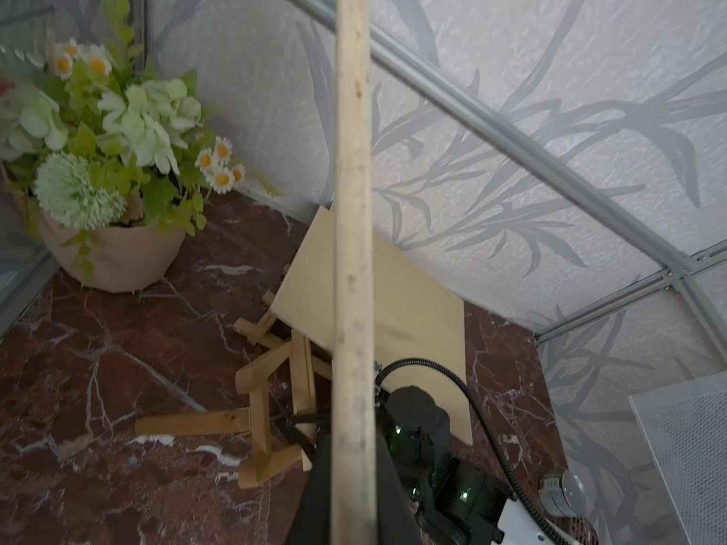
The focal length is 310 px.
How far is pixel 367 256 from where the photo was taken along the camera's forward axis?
2.80 inches

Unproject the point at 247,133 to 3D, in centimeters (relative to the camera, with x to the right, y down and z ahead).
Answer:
(-23.7, -26.4, 63.2)

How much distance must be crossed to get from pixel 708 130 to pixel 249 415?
0.840m

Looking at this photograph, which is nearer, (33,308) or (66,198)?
(66,198)

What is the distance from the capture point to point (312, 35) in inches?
19.81

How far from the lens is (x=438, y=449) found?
0.354 metres

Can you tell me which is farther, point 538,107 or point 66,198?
point 538,107

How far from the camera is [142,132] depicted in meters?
0.266

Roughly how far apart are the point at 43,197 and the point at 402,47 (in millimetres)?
490

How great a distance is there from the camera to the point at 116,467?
379mm

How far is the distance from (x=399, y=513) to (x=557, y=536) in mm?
367

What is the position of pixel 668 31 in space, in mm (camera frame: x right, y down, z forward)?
(445, -330, 477)

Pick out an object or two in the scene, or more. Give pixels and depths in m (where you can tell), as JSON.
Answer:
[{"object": "flower pot", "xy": [113, 256], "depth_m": 0.379}, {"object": "wooden easel", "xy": [196, 424]}]

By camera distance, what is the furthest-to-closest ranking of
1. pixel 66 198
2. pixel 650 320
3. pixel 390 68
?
pixel 650 320 > pixel 390 68 > pixel 66 198

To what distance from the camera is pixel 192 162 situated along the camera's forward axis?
12.14 inches

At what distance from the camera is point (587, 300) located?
0.931 meters

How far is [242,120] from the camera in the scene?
2.011 ft
